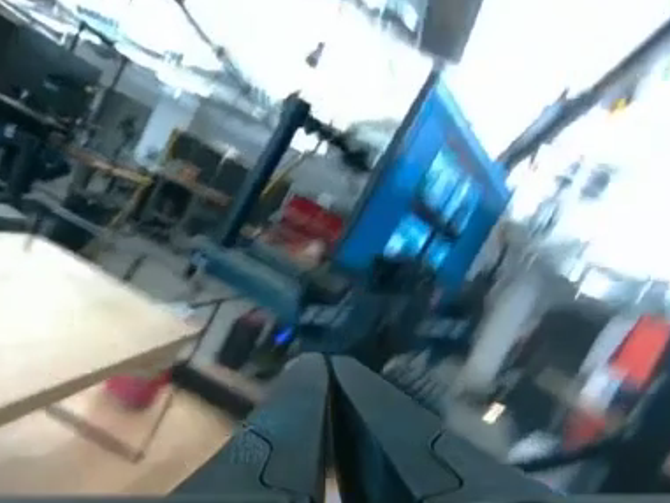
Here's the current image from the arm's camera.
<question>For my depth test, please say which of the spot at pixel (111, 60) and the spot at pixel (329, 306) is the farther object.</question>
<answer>the spot at pixel (111, 60)</answer>
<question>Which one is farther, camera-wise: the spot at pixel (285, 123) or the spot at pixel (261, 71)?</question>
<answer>the spot at pixel (261, 71)</answer>
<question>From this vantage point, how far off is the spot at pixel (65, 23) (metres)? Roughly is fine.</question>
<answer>4.6 m</answer>
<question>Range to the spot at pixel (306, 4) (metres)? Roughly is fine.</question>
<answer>4.4 m</answer>
